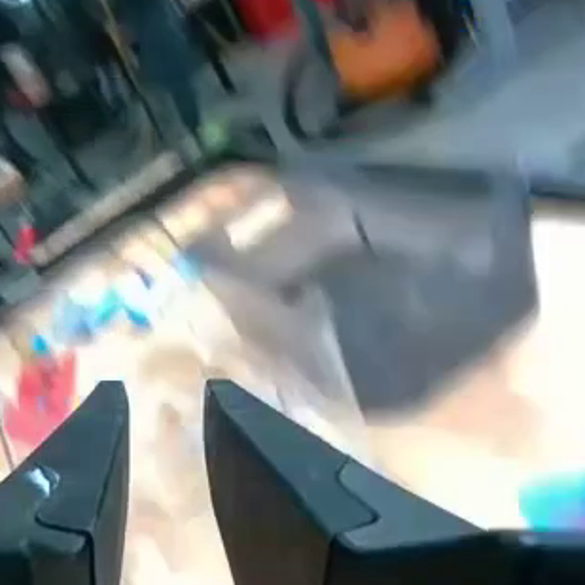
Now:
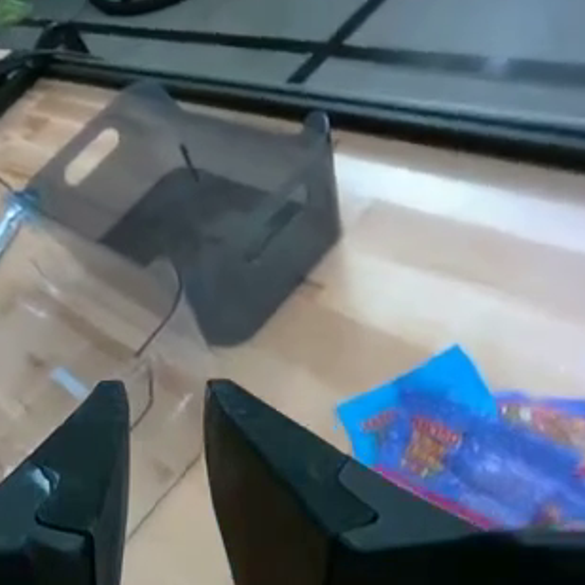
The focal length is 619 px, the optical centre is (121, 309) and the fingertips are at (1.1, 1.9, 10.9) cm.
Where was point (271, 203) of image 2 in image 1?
[447, 266]
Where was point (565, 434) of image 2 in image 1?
out of view
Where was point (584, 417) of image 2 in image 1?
out of view
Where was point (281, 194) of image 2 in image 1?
[460, 258]
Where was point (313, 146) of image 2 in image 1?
[502, 207]
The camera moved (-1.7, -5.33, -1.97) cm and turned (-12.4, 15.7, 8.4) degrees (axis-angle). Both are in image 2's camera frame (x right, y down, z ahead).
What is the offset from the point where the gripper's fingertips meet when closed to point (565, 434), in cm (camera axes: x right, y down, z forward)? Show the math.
Same point in image 1: out of view, so can't triangulate
Depth ≈ 25.0 cm
Right of the camera ≈ 18.2 cm
Down from the camera ≈ 5.1 cm
Offset = (right, down, depth) - fingertips = (18.2, 5.1, 25.0) - (1.1, 1.9, 10.9) = (17.1, 3.2, 14.1) cm
Is that point where the fingertips would close? no
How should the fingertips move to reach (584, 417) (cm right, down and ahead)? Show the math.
Same point in image 1: out of view, so can't triangulate
Depth ≈ 25.4 cm
Right of the camera ≈ 19.3 cm
Down from the camera ≈ 4.5 cm
Offset = (right, down, depth) - fingertips = (19.3, 4.5, 25.4) - (1.1, 1.9, 10.9) = (18.2, 2.6, 14.5) cm
Is that point where the fingertips would close? no
